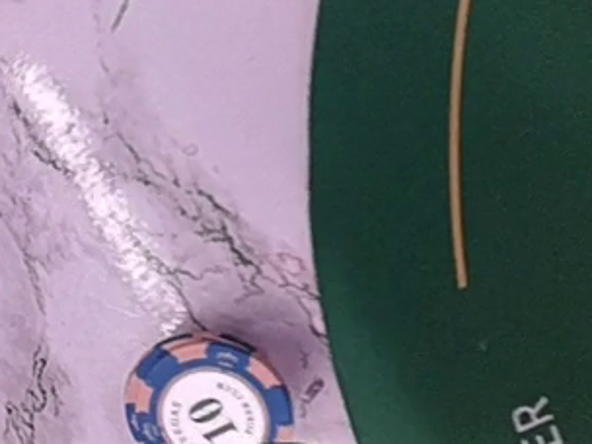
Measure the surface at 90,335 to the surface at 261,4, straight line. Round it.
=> 10 centimetres
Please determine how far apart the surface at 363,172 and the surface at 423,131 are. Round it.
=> 2 centimetres
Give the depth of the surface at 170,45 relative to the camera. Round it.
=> 18 centimetres
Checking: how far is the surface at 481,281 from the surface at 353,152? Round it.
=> 5 centimetres
